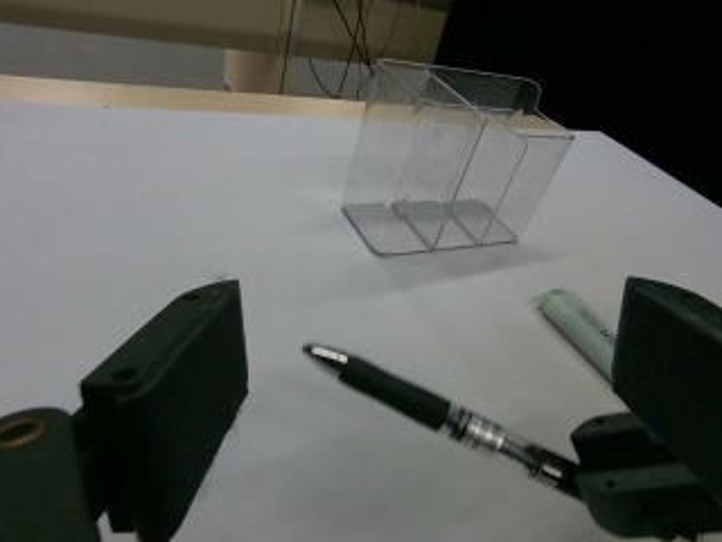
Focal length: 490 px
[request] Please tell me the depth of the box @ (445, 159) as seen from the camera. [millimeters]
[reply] Roughly 271 millimeters.
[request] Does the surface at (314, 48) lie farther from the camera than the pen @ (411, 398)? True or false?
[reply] true
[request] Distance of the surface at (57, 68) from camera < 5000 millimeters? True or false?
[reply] true
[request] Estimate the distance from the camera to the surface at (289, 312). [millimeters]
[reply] Its depth is about 247 millimeters.
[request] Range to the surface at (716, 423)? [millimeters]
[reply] About 65 millimeters from the camera.
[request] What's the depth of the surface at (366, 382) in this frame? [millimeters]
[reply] Its depth is about 164 millimeters.
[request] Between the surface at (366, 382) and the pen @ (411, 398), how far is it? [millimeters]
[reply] Close to 16 millimeters.
